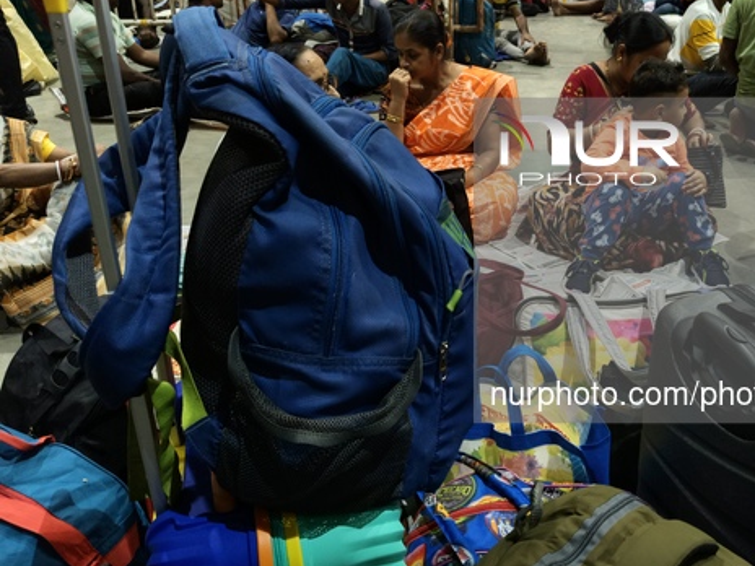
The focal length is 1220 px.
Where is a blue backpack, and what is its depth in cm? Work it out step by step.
Pixel: (283, 287)
Endpoints: (176, 18), (396, 496)
Apparent size = √((396 − 176)² + (496 − 18)²) = 526 px
Real size ≈ 48.7 cm
Distance from the camera = focal length × real size / apparent size = 1220 × 48.7 / 526 = 113.0 cm
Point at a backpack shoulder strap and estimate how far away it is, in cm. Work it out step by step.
Pixel: (148, 256)
Endpoints: (103, 399), (178, 34)
Apparent size = √((178 − 103)² + (399 − 34)²) = 373 px
Real size ≈ 34.2 cm
Distance from the camera = focal length × real size / apparent size = 1220 × 34.2 / 373 = 111.9 cm
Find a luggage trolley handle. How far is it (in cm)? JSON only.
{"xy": [56, 5], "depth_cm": 106.9}
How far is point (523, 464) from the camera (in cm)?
144.2
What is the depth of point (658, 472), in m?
1.388
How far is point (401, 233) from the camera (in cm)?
115.6
